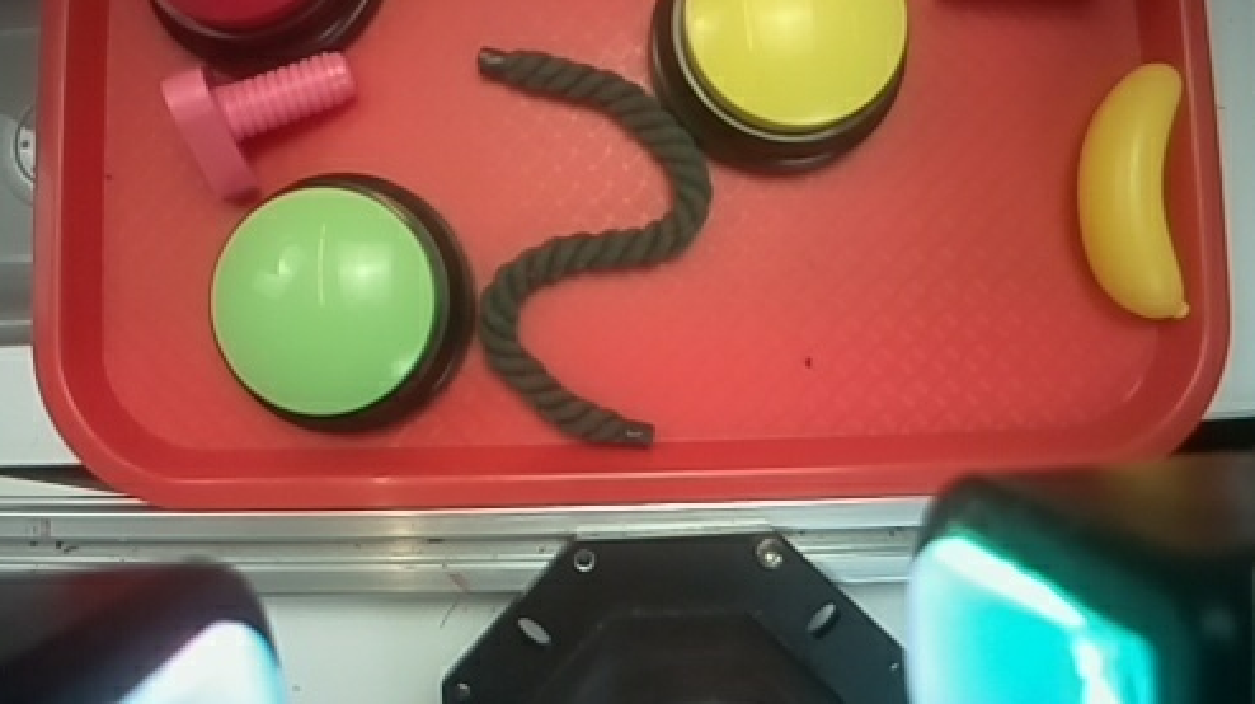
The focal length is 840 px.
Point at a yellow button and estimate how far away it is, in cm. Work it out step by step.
Location: (791, 6)
Edge pixels: (684, 21), (905, 21)
Apparent size = 905 - 684 = 221 px
True size ≈ 7.0 cm
Distance from the camera = focal length * true size / apparent size = 840 * 7.0 / 221 = 26.6 cm
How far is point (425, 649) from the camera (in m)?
0.288
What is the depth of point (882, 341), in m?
0.292
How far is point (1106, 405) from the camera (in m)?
0.292
